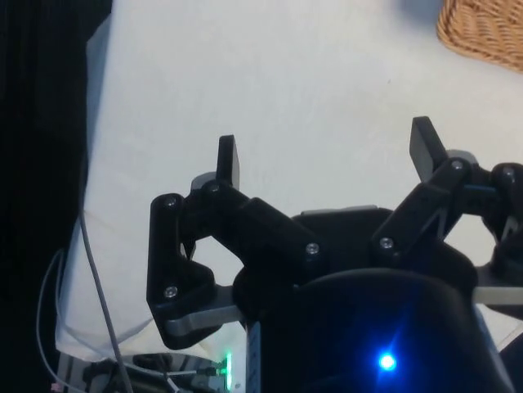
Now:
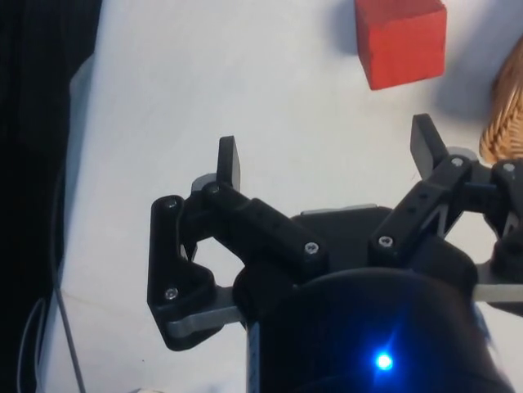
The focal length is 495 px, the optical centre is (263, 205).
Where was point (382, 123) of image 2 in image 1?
[359, 27]
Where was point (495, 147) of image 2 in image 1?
[449, 29]
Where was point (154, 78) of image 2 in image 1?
out of view
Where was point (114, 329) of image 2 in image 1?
[131, 249]
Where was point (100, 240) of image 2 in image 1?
[120, 150]
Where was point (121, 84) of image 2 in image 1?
out of view
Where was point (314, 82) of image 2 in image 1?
out of view
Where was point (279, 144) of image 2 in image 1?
[272, 49]
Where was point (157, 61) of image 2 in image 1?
out of view
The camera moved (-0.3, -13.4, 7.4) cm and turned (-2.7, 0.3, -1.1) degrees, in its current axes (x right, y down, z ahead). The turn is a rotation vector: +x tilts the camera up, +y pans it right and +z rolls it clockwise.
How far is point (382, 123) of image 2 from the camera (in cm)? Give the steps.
Same point in image 1: (359, 27)
Lens distortion: small
With the camera's turn undone = (359, 27) rotated by (2.7, -0.3, 1.1) degrees = (362, 2)
Shift in y = 2 - 123 = -121 px
Pixels from centre = 2 - 205 = -203 px
Depth = (focal length · move down - pixels from centre · move ahead) / shift = (495 · (-13.4) - (-203) · 7.4) / (-121) = (-6633 - (-1502.2)) / (-121) = -5130.8 / (-121) = 42.4 cm
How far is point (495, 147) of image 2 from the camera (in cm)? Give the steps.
Same point in image 1: (449, 29)
Lens distortion: small
With the camera's turn undone = (449, 29) rotated by (2.7, -0.3, 1.1) degrees = (453, 6)
Shift in y = 6 - 147 = -141 px
Pixels from centre = 6 - 205 = -199 px
Depth = (focal length · move down - pixels from centre · move ahead) / shift = (495 · (-13.4) - (-199) · 7.4) / (-141) = (-6633 - (-1472.6)) / (-141) = -5160.4 / (-141) = 36.6 cm
